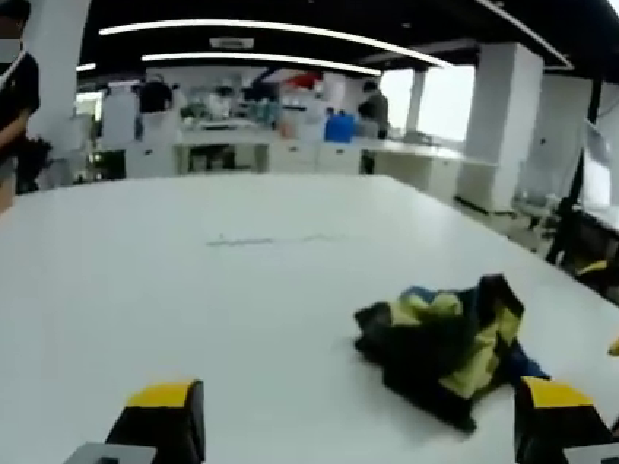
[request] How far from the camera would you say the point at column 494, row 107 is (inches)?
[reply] 132.4 in
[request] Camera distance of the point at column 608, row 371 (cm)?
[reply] 24.5 cm
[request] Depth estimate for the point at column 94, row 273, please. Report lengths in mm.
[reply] 429 mm
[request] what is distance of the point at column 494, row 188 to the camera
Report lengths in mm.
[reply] 3440 mm
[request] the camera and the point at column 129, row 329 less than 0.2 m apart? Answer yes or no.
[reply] no
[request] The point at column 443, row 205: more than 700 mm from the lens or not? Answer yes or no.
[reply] yes
